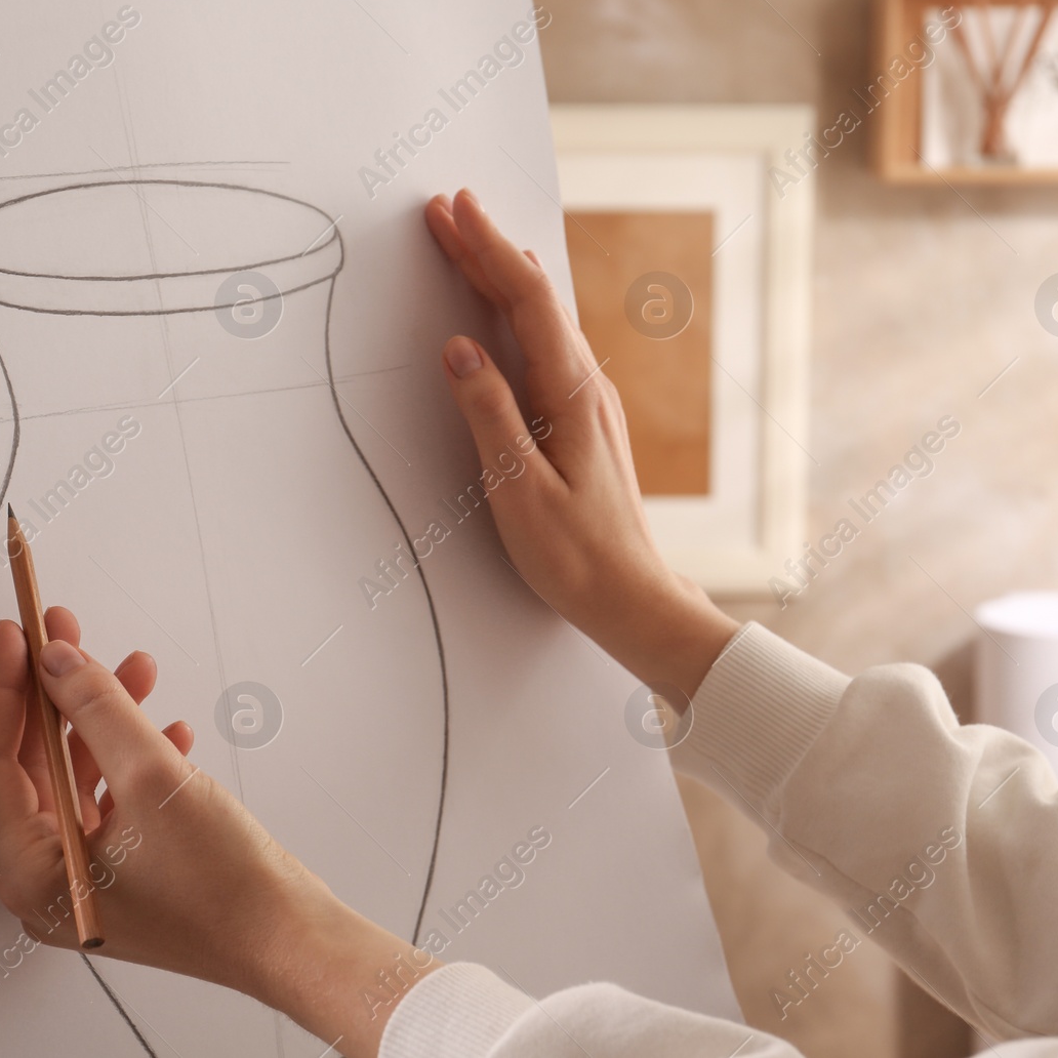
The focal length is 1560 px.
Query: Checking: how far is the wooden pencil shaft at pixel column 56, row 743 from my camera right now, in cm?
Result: 54.1 cm
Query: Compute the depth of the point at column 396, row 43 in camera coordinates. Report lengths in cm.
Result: 69.5 cm
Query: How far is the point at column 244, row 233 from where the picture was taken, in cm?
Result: 65.0 cm
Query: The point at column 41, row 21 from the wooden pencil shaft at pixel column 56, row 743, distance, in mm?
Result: 281 mm
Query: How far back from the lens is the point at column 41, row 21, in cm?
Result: 60.7 cm
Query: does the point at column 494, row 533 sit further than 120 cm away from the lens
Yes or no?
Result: No
